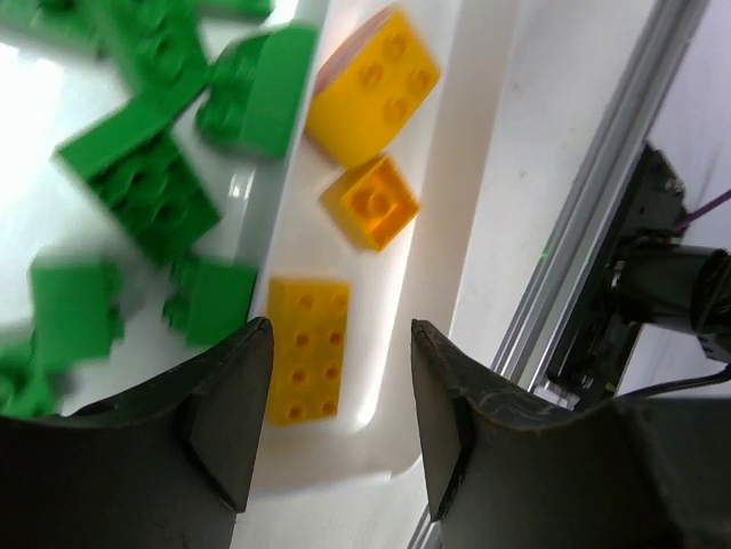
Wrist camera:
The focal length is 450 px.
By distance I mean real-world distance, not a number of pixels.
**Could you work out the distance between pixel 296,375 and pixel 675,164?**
Looks like 374 mm.

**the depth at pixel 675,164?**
About 376 mm.

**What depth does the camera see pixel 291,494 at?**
About 179 mm from the camera.

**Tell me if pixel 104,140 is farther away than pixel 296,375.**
No

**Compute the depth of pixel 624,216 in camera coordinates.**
Roughly 339 mm.

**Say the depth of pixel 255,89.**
It's 147 mm away.

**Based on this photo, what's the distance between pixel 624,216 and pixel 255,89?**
They're about 306 mm apart.

